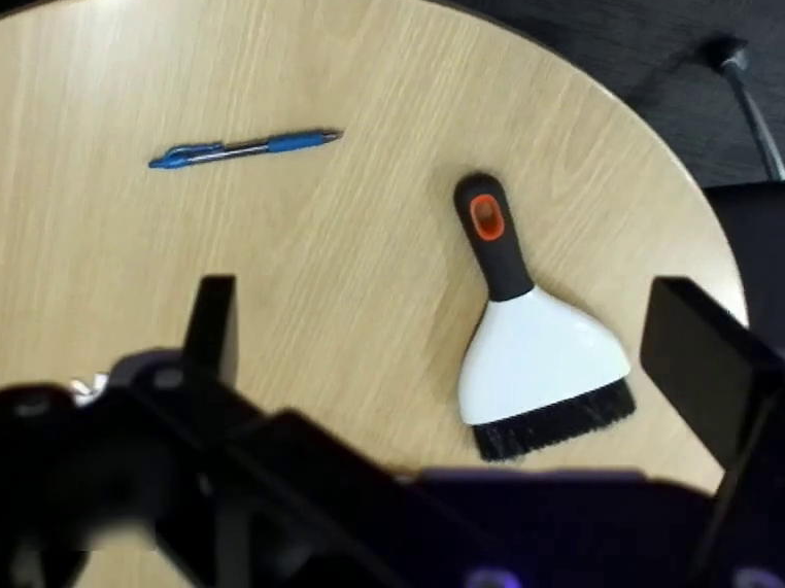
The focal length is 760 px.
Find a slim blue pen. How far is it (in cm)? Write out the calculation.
Pixel: (246, 147)
Endpoints: (150, 161), (341, 132)
Size in the image = sqrt((341 - 150)^2 + (161 - 132)^2) = 193 px
Real size ≈ 13.9 cm
Distance = focal length * real size / size in the image = 760 * 13.9 / 193 = 54.7 cm
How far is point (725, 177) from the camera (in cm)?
133.1
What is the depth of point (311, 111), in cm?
53.2
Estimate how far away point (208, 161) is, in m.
0.545
